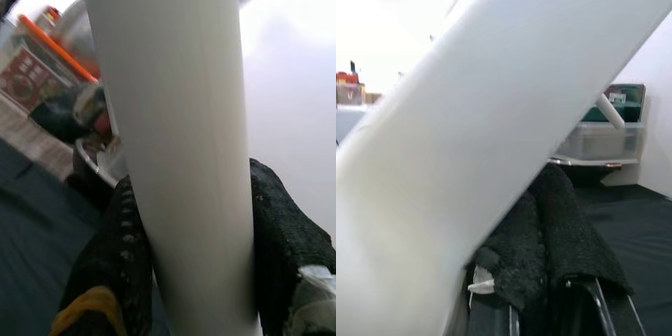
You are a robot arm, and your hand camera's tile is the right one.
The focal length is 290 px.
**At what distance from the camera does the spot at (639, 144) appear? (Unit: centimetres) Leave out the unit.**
96.7

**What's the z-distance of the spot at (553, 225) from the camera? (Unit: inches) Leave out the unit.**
2.5

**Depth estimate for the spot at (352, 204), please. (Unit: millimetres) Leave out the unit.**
83

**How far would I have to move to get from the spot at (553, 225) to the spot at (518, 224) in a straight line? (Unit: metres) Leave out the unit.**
0.008

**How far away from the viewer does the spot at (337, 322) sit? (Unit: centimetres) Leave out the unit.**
7.2

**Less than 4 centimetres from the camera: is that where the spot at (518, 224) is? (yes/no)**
no

